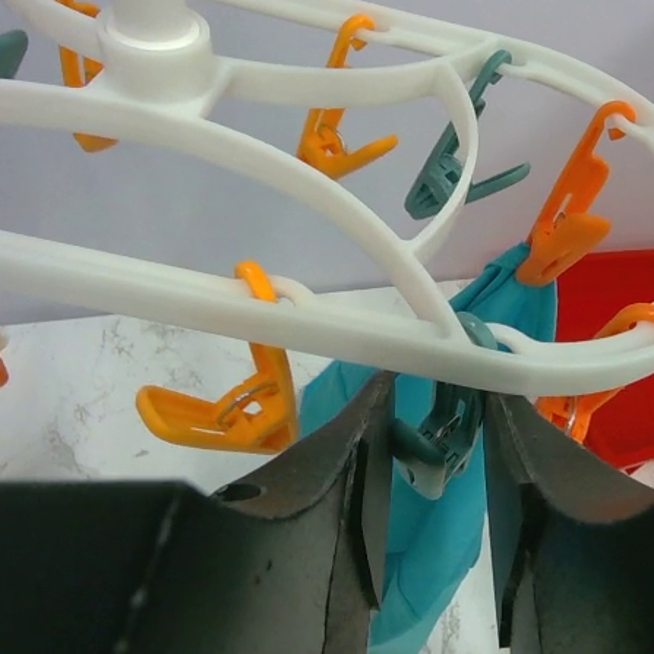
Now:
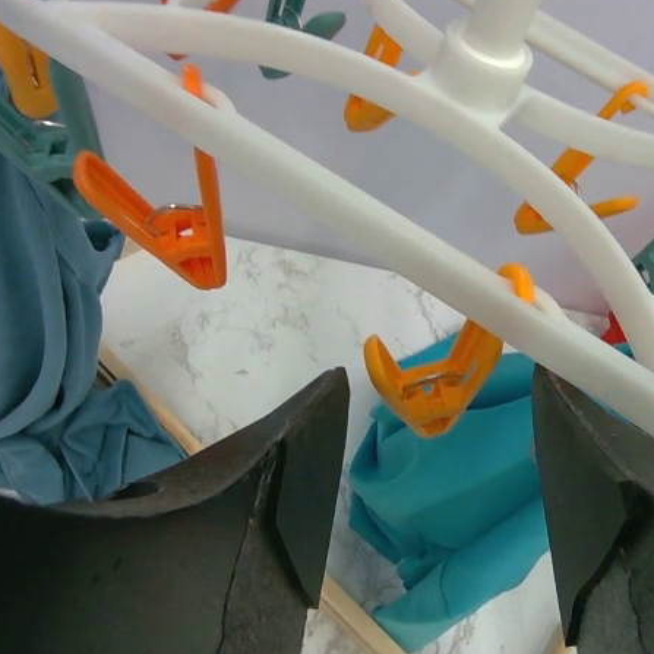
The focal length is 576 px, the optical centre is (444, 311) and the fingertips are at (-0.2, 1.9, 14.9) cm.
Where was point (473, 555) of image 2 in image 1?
[420, 551]
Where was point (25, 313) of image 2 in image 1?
out of view
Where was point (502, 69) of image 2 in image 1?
[174, 51]
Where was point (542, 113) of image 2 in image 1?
[257, 82]
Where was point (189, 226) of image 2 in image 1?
out of view
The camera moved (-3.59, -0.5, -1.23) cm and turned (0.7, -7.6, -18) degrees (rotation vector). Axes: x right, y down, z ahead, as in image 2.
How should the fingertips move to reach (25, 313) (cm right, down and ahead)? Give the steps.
Match in image 1: out of view, so can't triangulate
Estimated depth ≈ 29.9 cm
Right of the camera ≈ -22.1 cm
Down from the camera ≈ 0.1 cm
Offset = (right, down, depth) - fingertips = (-22.1, 0.1, 29.9) - (-0.2, 1.9, 14.9) = (-21.9, -1.8, 15.0) cm
Between the fingers? no
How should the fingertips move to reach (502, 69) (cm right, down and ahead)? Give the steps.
Match in image 1: (174, 51)
Lens distortion: small
Without the rotation = (174, 51) rotated by (-0.7, 7.6, 18) degrees = (348, 14)
Shift in x = 348 - 502 = -154 px
Pixels from centre = 348 - 444 = -96 px
Depth = (focal length * move right - pixels from centre * move ahead) / shift = (576 * (-3.59) - (-96) * (-1.23)) / (-154) = (-2067.84 - 118.08) / (-154) = -2185.92 / (-154) = 14.2 cm
Right of the camera = (x - centre x) * depth / focal length = (502 - 444) * 14.2 / 576 = 1.4 cm
Down from the camera = (y - centre y) * depth / focal length = (69 - 311) * 14.2 / 576 = -6.0 cm
Offset = (right, down, depth) - fingertips = (1.4, -6.0, 14.2) - (-0.2, 1.9, 14.9) = (1.6, -7.9, -0.7) cm
Between the fingers? no
